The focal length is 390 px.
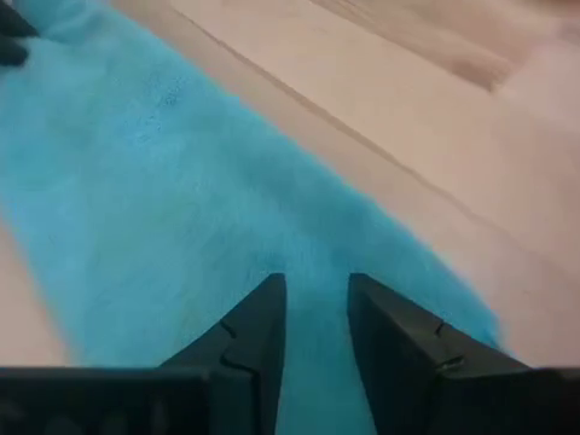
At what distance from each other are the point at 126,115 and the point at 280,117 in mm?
70

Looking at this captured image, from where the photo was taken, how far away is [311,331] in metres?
0.12

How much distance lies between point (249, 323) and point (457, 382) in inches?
1.44

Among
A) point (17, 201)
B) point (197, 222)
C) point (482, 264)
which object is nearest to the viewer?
point (482, 264)

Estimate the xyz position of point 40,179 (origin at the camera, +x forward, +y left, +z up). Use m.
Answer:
(0.171, 0.111, 0.017)

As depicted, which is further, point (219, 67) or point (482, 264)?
point (219, 67)

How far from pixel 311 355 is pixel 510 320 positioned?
5.8cm

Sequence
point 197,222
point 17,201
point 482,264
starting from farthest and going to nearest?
point 17,201 > point 197,222 > point 482,264

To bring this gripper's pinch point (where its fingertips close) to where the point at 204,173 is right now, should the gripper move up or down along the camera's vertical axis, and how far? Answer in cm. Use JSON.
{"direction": "up", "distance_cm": 3.6}

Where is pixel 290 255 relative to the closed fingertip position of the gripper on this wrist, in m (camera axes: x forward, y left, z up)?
(0.021, 0.008, 0.007)

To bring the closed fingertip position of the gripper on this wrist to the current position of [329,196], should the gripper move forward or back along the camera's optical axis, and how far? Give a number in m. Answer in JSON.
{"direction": "forward", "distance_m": 0.028}

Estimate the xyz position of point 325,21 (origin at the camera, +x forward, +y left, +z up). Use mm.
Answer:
(184, -16, 92)

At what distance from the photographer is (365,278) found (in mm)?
102

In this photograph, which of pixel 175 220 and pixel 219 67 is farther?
pixel 219 67

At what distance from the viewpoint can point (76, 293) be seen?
5.70 inches

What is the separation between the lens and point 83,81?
188 mm

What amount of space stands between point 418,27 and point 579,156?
0.08 meters

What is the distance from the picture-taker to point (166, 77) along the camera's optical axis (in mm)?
179

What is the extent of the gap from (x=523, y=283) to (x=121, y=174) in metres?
0.15

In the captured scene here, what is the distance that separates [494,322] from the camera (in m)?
0.11

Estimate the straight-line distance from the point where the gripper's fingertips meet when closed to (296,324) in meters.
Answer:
0.02

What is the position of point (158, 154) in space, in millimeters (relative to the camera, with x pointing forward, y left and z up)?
(161, 54, 26)

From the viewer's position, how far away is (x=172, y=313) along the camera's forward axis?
0.13 metres

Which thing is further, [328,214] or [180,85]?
[180,85]

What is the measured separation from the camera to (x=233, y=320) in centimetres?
7.4

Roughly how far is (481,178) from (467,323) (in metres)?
0.05

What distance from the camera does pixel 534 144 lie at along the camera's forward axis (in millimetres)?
136
